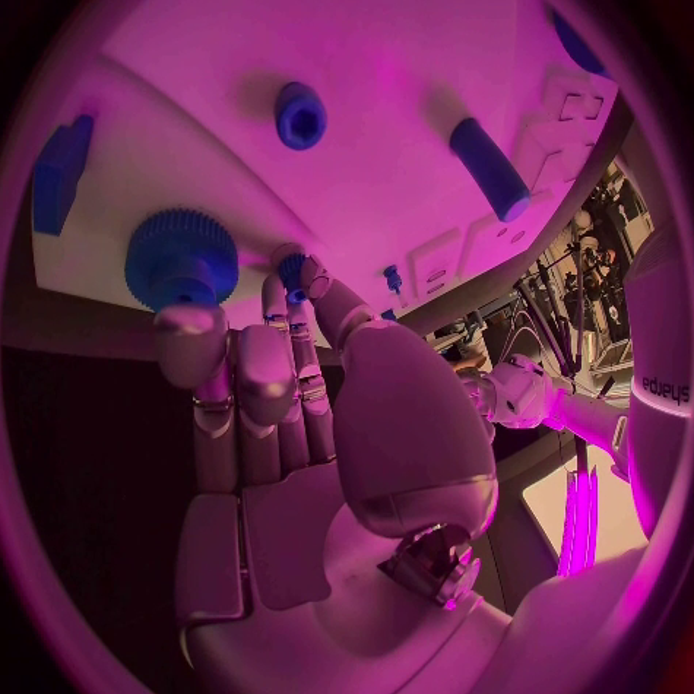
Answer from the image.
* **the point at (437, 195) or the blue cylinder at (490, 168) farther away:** point at (437, 195)
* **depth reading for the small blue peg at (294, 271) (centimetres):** 11.3
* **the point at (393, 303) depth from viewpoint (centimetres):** 25.8
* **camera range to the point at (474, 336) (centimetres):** 143.1
